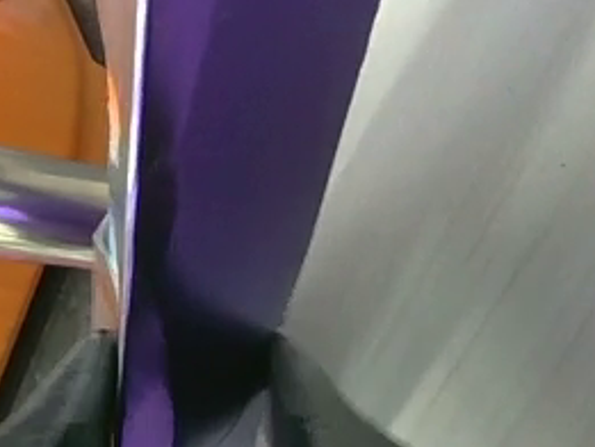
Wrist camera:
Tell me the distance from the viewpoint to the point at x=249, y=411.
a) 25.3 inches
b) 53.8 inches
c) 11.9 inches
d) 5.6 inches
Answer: d)
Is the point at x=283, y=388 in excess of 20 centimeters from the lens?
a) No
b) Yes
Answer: a)
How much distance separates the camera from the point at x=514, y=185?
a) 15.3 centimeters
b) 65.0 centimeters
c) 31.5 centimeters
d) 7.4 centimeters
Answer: a)
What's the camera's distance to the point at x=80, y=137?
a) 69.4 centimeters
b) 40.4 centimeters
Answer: b)
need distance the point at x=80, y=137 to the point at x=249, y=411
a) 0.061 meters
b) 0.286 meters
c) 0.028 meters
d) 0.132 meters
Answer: b)
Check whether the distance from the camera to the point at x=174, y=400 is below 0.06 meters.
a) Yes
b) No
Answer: b)
